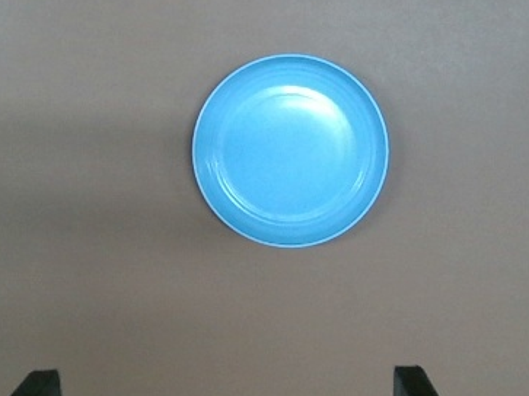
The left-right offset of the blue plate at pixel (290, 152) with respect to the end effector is 3.9 cm to the right.
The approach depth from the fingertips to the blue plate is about 42.8 cm.
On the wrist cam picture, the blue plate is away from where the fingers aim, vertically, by 2.9 cm up.
